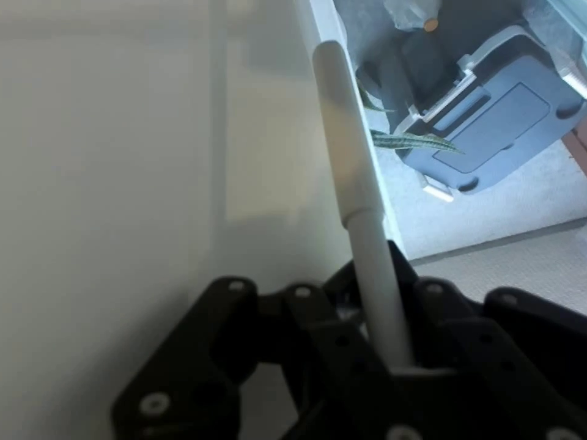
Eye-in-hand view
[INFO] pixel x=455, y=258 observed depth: 2.76 m
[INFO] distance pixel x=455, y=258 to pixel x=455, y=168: 1.41 m
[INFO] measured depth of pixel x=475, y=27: 1.33 m
